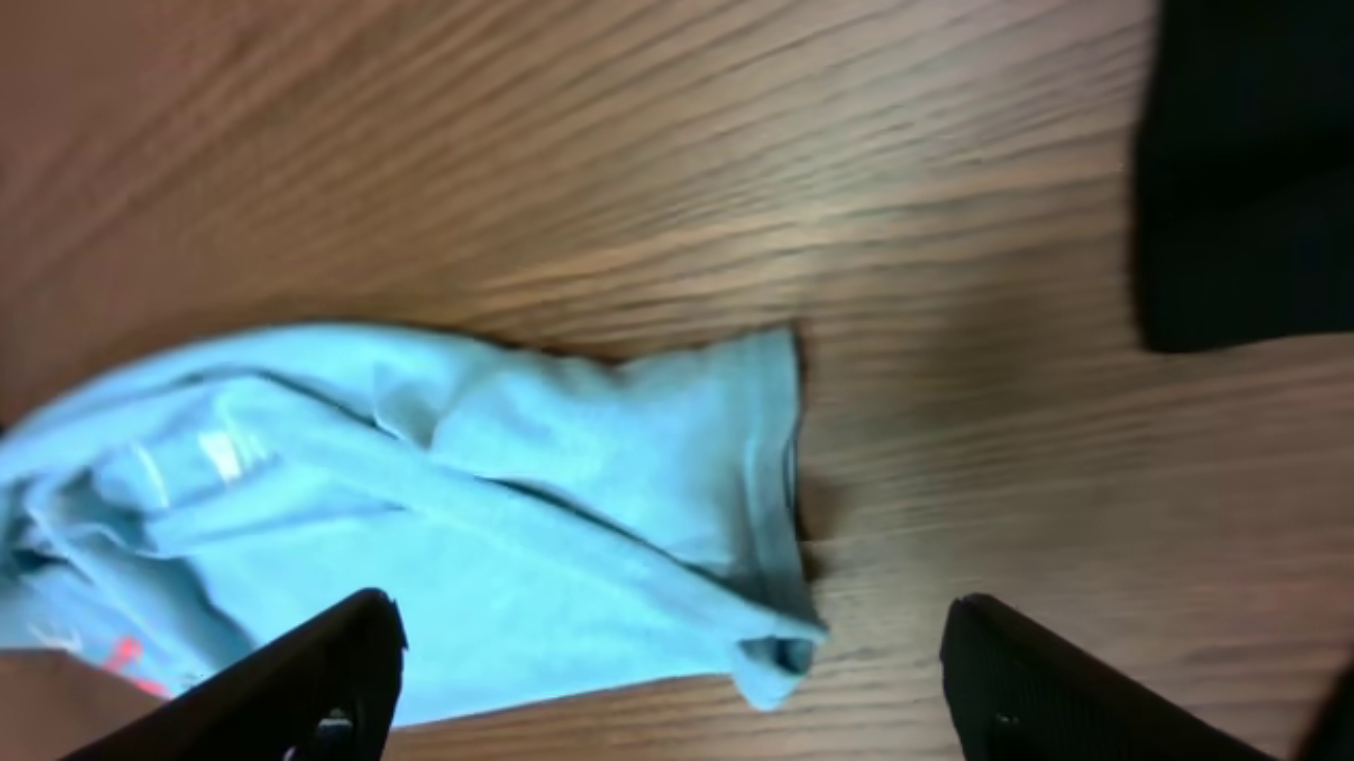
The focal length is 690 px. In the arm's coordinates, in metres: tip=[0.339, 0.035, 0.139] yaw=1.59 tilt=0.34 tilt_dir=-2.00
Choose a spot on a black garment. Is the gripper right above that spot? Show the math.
Black garment: at (1242, 182)
Where the gripper would land: (807, 364)
Offset right in the picture: about 0.109 m
Offset up in the picture: about 0.061 m
Picture right, in the arm's axes = (cos(yaw), sin(yaw)) = (cos(1.59), sin(1.59)) = (-0.019, 1.000)
Picture up, in the arm's axes = (-sin(yaw), cos(yaw)) = (-1.000, -0.019)
Move = offset right * picture right + offset up * picture up = 0.109 * (-0.019, 1.000) + 0.061 * (-1.000, -0.019) = (-0.063, 0.108) m
Goal = tip + move = (0.339, 0.035) + (-0.063, 0.108) = (0.276, 0.143) m
Length of the move = sqrt((-0.063)^2 + 0.108^2) = 0.125 m
Lined up (within 0.02 m)? 0.125 >= 0.02, so no
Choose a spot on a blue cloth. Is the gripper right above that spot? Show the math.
Blue cloth: at (288, 466)
Where the gripper would land: (807, 364)
Offset right in the picture: about -0.224 m
Offset up in the picture: about -0.064 m
Picture right, in the arm's axes = (cos(yaw), sin(yaw)) = (cos(1.59), sin(1.59)) = (-0.019, 1.000)
Picture up, in the arm's axes = (-sin(yaw), cos(yaw)) = (-1.000, -0.019)
Move = offset right * picture right + offset up * picture up = -0.224 * (-0.019, 1.000) + (-0.064) * (-1.000, -0.019) = (0.068, -0.223) m
Goal = tip + move = (0.339, 0.035) + (0.068, -0.223) = (0.407, -0.188) m
Length of the move = sqrt(0.068^2 + (-0.223)^2) = 0.233 m
Lined up (within 0.02 m)? 0.233 >= 0.02, so no
